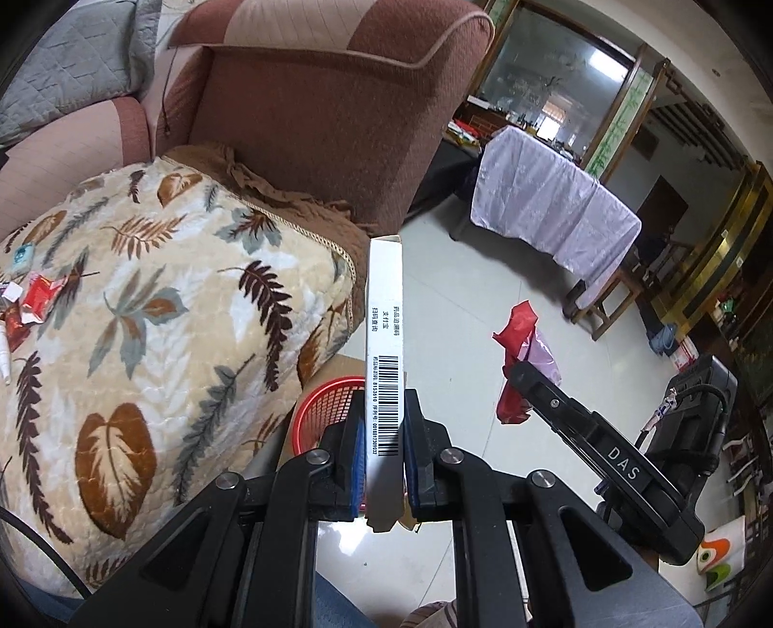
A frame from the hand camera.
How wide is the white barcoded box where the fingers would close on it (mm)?
=> 14 mm
distance from camera to the white barcoded box (mm)?
=> 111 mm
